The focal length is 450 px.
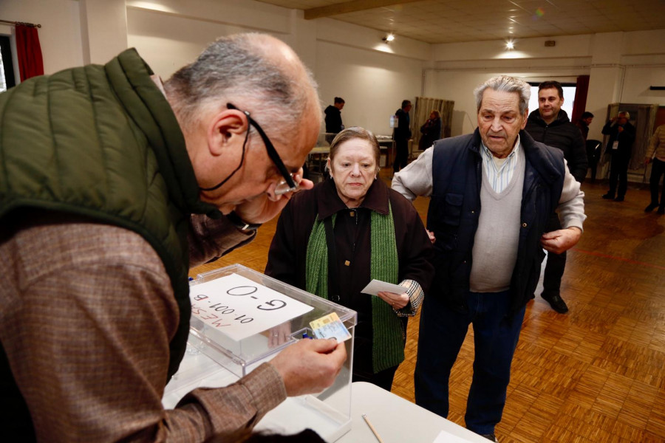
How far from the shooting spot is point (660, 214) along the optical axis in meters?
7.32

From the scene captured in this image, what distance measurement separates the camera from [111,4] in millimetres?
7180

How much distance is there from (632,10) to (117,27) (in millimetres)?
9348

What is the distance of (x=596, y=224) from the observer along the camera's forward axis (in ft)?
21.4

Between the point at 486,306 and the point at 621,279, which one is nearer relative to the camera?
the point at 486,306

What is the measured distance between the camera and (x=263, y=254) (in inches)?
183

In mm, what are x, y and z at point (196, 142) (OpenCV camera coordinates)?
(-208, -121, 693)

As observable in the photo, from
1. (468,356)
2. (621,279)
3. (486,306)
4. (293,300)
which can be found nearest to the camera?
(293,300)

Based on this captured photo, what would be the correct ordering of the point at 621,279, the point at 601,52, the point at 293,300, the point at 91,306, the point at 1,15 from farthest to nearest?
1. the point at 601,52
2. the point at 1,15
3. the point at 621,279
4. the point at 293,300
5. the point at 91,306

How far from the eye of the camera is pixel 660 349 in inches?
121

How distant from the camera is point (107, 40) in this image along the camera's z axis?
7.21 m

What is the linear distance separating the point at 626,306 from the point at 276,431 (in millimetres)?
3739

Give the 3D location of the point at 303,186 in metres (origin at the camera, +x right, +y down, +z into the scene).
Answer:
(-0.07, -0.08, 1.03)

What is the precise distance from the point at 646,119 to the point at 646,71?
1.12 metres

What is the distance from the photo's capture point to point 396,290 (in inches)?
61.7

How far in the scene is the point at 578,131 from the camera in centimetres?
361

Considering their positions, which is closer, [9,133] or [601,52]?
[9,133]

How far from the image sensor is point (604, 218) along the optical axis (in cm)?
690

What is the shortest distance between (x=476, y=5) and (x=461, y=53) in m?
4.96

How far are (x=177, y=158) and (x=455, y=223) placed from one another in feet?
4.90

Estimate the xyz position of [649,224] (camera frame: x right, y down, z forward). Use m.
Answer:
(4.62, 0.04, 6.63)

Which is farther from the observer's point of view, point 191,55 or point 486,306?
point 191,55

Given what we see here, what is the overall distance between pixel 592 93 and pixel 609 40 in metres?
1.24
